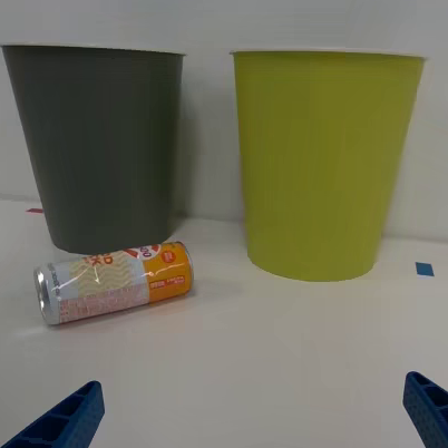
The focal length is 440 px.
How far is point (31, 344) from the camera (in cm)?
35.1
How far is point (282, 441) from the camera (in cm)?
26.9
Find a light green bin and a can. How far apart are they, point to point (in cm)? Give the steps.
Light green bin: at (320, 156), depth ≈ 41.6 cm
Can: at (94, 285), depth ≈ 37.3 cm
Gap across the image ≈ 23.3 cm
Depth gap = 41.6 - 37.3 = 4.3 cm
Distance = √(gap across the image² + depth gap²) = √(23.3² + 4.3²) = 23.7 cm
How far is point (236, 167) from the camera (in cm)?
63.3
